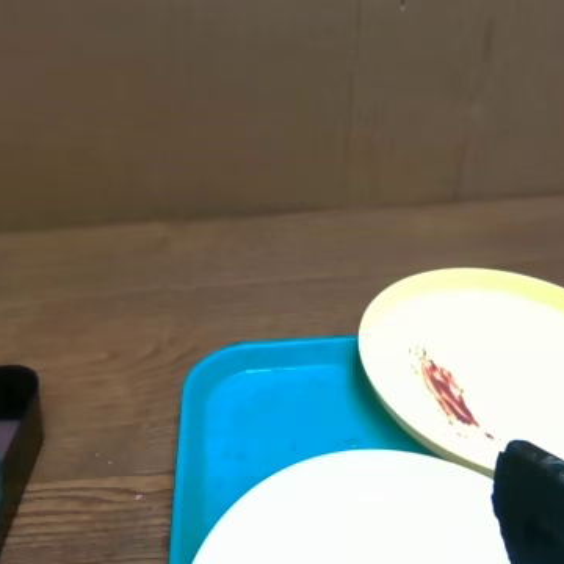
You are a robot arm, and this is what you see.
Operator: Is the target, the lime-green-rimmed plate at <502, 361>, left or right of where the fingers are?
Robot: I'm going with right.
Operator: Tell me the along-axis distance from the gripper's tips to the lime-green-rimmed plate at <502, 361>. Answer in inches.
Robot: 8.7 in more.
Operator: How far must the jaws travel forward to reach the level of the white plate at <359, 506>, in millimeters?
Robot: Looks like 115 mm.
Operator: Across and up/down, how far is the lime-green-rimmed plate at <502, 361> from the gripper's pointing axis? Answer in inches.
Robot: It's 6.9 in to the right and 5.1 in down.
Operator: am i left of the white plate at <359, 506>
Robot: Yes.
